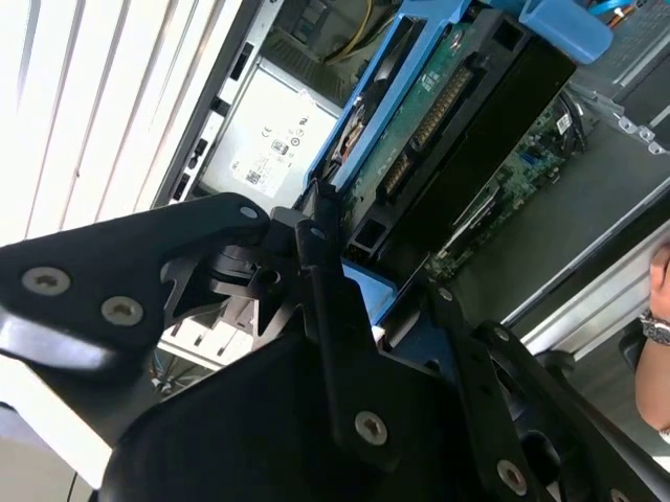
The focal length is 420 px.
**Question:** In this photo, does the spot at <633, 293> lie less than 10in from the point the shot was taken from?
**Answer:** No.

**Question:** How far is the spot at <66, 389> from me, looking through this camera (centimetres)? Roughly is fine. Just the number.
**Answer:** 6

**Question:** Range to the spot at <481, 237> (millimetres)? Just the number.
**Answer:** 525

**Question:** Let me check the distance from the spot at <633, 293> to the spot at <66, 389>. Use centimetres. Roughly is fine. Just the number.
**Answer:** 71

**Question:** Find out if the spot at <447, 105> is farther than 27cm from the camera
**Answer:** No.

